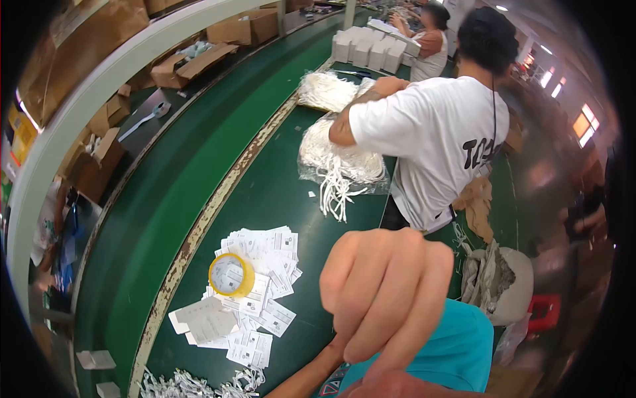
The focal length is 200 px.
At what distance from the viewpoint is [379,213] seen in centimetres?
53.3

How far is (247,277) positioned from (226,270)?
76mm

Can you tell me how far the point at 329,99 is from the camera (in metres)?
0.638

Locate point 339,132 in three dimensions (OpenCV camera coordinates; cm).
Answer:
(6.4, -13.7, 44.1)

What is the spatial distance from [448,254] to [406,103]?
1.227 feet

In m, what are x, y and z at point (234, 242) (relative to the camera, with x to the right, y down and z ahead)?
(-0.184, 0.118, 0.459)

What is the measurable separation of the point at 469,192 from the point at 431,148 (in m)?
1.189

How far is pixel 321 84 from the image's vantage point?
2.068ft

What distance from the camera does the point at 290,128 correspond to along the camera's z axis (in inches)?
25.35

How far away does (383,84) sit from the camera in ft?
1.710

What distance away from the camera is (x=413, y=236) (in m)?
0.116

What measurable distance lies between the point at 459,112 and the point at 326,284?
0.461m

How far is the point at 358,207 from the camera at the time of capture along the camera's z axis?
20.80 inches

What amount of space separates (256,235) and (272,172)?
185mm

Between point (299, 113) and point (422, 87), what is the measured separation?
43.7 cm

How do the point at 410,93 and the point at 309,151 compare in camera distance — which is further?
the point at 309,151

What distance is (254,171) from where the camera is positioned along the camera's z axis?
1.833 feet

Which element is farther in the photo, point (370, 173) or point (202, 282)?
point (370, 173)

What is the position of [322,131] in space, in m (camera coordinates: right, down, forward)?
(0.034, -0.180, 0.581)

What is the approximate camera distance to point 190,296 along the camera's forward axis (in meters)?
0.382
